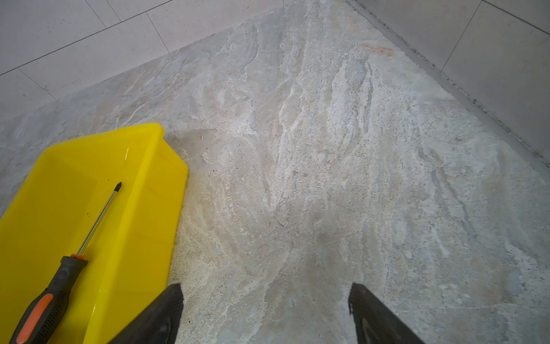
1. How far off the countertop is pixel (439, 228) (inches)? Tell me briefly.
It's 0.0in up.
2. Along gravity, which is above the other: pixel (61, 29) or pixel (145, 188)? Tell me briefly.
Pixel (61, 29) is higher.
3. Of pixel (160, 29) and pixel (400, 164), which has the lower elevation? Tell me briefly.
It's pixel (400, 164).
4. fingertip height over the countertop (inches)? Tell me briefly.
The drop is 4.1in.
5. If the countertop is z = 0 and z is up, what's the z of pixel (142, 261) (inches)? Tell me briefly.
Its height is 1.9in.
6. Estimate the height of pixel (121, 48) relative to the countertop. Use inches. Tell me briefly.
It's 1.4in up.
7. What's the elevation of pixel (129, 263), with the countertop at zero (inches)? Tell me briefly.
Its height is 2.4in.
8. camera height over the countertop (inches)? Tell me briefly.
It's 8.2in up.
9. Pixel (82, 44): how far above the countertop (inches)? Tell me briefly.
It's 2.7in up.
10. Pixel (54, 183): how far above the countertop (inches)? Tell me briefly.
It's 2.3in up.
